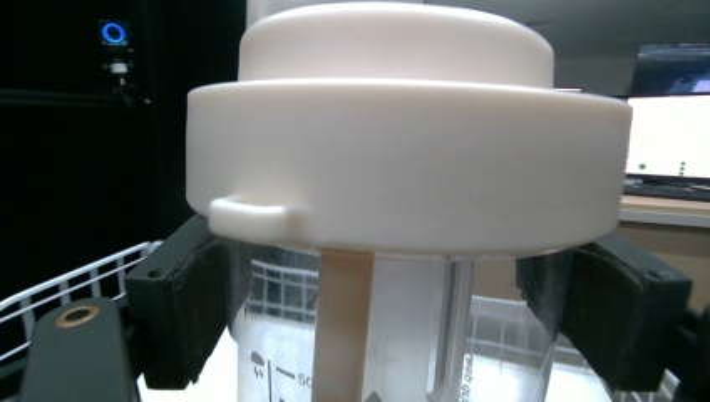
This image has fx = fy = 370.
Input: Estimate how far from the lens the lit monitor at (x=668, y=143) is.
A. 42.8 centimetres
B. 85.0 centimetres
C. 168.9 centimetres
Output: C.
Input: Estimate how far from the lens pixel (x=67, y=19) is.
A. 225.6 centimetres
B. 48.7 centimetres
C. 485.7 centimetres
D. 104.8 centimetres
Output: D.
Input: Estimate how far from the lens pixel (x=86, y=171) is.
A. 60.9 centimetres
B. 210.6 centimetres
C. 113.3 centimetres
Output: C.
